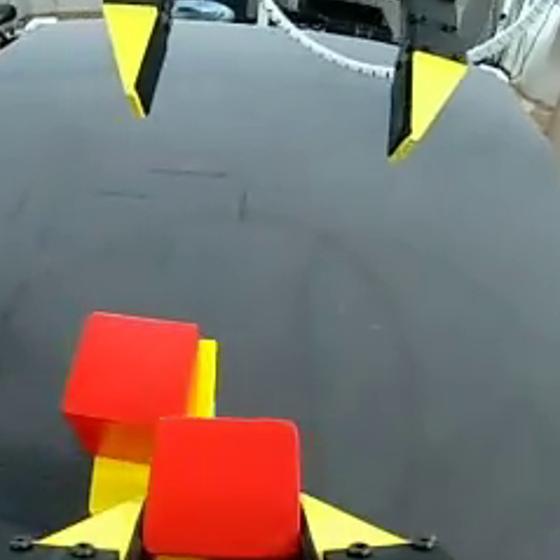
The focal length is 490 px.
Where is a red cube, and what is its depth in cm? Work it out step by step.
Position in the image: (137, 362)
Edges: (114, 458), (140, 319)
Size in the image = √((140 - 114)² + (458 - 319)²) = 141 px
Physical size ≈ 3.8 cm
Distance = focal length · physical size / size in the image = 490 · 3.8 / 141 = 13.2 cm
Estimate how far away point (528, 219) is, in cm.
36.1
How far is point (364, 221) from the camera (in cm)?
34.1
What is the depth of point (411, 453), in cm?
23.3
